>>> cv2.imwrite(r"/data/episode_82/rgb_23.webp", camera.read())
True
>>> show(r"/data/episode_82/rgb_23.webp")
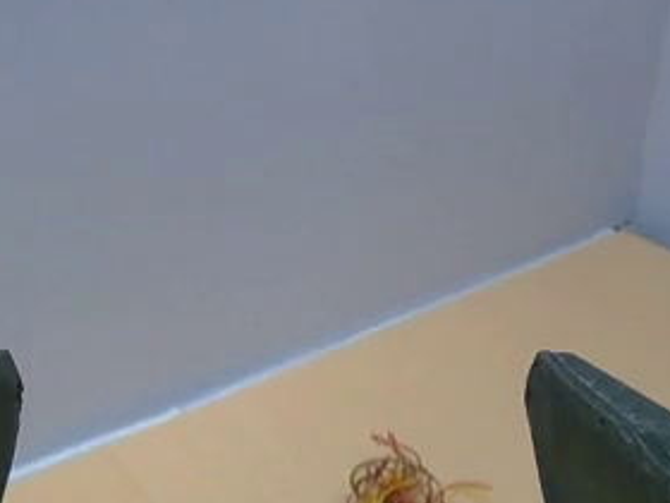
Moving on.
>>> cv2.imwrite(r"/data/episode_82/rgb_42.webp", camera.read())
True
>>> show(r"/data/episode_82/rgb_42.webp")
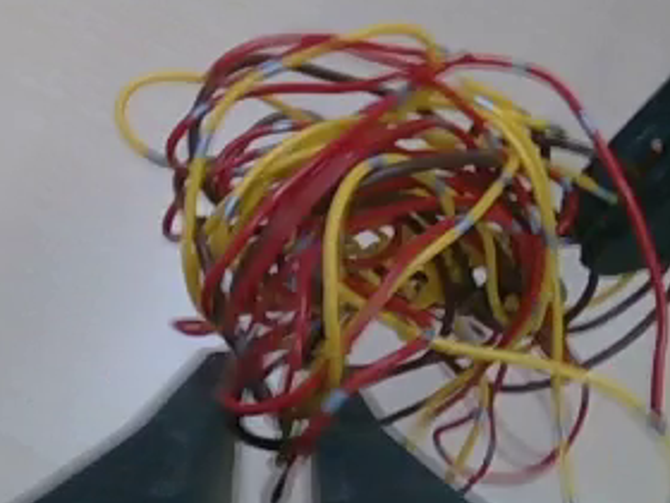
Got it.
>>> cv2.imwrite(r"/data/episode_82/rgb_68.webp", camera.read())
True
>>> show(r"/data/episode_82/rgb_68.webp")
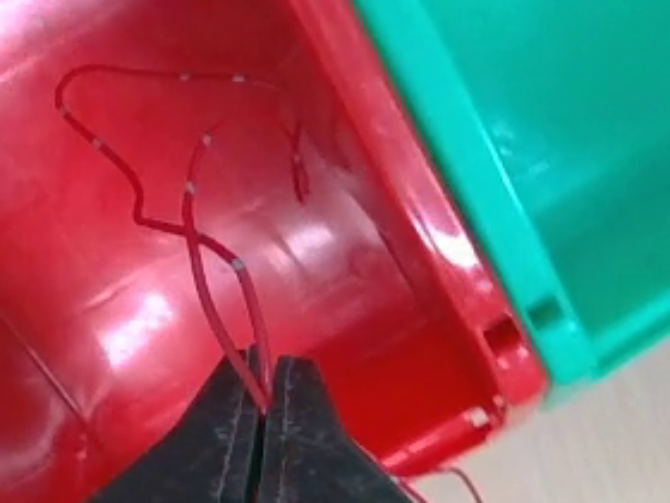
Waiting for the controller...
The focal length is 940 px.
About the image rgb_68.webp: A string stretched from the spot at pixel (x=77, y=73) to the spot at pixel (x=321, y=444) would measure 6.2 inches.
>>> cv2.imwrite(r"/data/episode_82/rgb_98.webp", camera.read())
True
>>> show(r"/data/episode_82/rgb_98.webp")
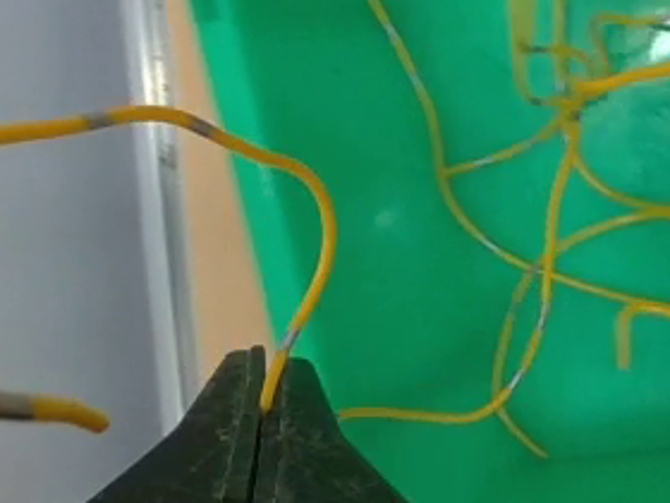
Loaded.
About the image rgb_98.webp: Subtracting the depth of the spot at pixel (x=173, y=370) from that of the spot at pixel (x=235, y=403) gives -8.0 inches.
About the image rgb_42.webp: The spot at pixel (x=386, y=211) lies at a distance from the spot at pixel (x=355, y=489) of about 2.2 inches.
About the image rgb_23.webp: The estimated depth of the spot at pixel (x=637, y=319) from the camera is 33.7 inches.
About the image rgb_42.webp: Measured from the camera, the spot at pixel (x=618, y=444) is 13.3 inches away.
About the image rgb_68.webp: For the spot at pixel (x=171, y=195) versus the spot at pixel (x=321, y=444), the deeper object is the spot at pixel (x=171, y=195).
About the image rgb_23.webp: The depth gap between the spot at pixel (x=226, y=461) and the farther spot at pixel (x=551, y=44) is 6.3 inches.
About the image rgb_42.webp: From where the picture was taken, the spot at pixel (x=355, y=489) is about 3.5 inches away.
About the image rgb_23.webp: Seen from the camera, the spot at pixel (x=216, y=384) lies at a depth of 29.8 inches.
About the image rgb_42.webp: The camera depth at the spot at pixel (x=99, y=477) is 3.6 inches.
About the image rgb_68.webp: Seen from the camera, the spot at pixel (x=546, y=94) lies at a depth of 10.2 inches.
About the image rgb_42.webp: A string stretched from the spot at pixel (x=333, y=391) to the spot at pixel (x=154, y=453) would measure 1.2 inches.
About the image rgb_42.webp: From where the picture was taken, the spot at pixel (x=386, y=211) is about 5.4 inches away.
